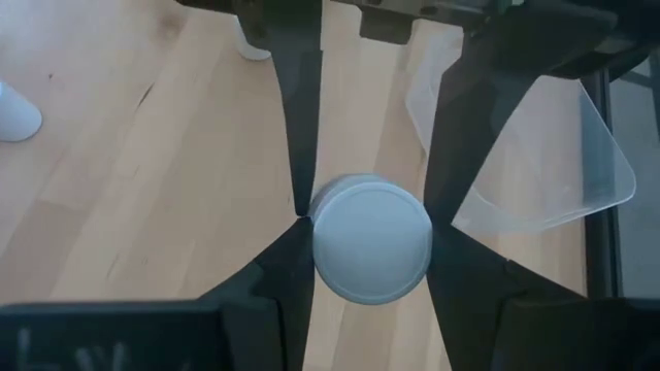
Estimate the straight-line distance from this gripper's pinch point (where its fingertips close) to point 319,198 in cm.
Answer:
2.1

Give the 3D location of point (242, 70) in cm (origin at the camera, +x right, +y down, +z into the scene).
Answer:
(-9.2, -12.5, 35.7)

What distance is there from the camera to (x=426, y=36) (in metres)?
0.415

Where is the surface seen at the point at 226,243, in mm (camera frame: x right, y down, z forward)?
(-91, 49, 299)

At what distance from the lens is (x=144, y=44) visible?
13.67 inches

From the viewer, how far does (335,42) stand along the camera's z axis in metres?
0.388

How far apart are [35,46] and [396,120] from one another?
369 millimetres

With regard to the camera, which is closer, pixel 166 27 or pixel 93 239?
pixel 93 239

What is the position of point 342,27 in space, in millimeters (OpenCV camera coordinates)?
(16, -191, 398)

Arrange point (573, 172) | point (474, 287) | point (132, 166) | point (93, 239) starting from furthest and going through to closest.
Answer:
point (573, 172) > point (132, 166) > point (93, 239) > point (474, 287)

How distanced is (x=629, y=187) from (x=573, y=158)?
0.099 meters

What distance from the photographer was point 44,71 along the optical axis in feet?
1.052

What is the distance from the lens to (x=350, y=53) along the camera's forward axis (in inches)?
15.25

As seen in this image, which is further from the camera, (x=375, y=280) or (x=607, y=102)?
(x=607, y=102)

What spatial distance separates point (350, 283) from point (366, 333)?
21.5 cm

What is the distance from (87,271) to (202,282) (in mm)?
92

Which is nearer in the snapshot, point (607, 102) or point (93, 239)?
point (93, 239)

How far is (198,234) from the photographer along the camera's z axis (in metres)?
0.297

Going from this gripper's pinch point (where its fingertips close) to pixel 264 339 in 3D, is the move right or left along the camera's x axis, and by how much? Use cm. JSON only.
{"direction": "left", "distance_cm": 2.1}

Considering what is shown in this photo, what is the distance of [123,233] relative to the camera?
28.7 centimetres

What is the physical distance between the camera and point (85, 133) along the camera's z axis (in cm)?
30.9

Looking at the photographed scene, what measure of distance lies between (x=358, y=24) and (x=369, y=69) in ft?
0.213

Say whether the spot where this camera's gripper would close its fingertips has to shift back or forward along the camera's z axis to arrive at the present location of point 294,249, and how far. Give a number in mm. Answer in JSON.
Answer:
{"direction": "back", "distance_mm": 27}

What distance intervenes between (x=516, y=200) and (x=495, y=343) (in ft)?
1.127

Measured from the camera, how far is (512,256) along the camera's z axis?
0.340 m

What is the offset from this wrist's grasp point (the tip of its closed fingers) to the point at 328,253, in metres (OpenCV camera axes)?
(-0.011, 0.001, -0.007)

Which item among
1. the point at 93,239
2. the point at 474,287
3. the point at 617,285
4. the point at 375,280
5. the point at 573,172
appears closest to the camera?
the point at 474,287
